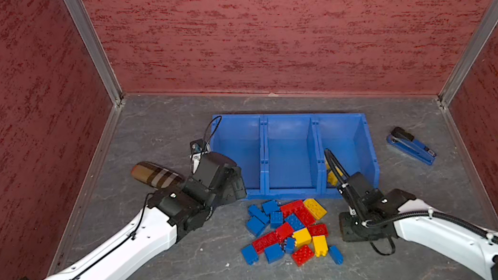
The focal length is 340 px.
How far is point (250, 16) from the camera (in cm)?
101.7
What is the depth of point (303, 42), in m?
1.088
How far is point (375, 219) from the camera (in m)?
0.632
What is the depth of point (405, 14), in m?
1.014
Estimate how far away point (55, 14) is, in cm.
92.9
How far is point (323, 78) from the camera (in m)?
1.208
